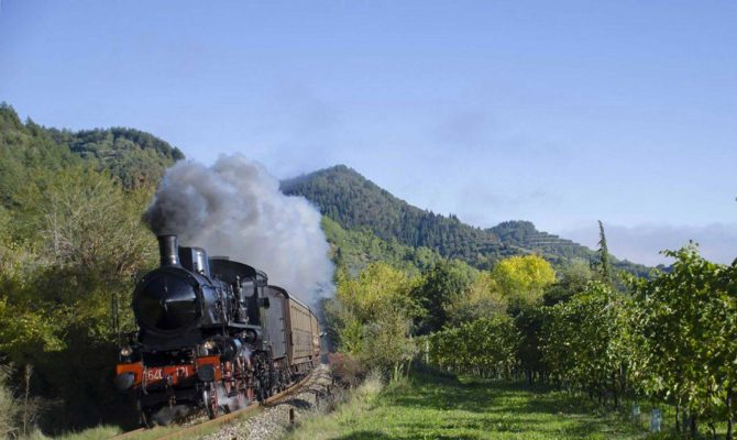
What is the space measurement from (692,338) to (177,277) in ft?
39.5

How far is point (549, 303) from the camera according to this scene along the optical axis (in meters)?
54.7

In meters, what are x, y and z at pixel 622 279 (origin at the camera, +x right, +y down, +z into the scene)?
(5.52, 1.30, 16.00)

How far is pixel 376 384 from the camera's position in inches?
1188

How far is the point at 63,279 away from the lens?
27.6 m

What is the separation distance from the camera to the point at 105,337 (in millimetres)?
26422

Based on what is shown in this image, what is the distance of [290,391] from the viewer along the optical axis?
30.4 m

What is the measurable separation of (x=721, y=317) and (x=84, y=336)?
70.2ft

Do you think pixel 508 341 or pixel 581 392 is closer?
pixel 581 392

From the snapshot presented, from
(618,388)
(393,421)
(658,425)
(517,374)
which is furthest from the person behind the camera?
(517,374)

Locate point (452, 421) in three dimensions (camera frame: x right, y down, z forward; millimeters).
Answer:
(2168, 5200, 18938)

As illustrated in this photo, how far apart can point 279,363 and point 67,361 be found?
7636mm

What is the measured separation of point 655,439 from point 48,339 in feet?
63.4

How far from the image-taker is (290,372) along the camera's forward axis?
32.0m

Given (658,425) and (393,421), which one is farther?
(393,421)

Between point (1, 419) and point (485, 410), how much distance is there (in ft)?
44.9

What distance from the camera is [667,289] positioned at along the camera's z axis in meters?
14.5

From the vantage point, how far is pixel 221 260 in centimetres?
2291

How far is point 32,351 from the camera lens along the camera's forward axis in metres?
24.4

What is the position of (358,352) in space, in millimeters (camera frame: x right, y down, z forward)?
(-617, 7822, 43375)

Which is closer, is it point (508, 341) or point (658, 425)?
point (658, 425)

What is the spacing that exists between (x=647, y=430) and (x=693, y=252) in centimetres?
586

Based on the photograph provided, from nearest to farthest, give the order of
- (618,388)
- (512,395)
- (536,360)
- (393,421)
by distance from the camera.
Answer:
(393,421)
(618,388)
(512,395)
(536,360)
